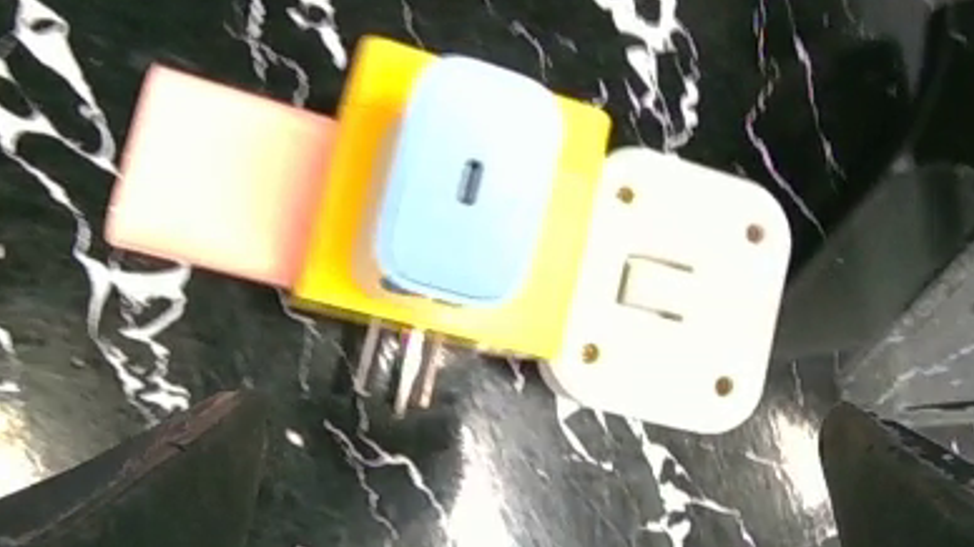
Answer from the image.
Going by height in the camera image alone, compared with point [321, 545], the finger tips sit higher.
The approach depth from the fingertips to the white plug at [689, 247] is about 87 mm.
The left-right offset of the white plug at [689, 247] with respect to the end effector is 34 mm right.
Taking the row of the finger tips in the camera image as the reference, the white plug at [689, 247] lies above it.
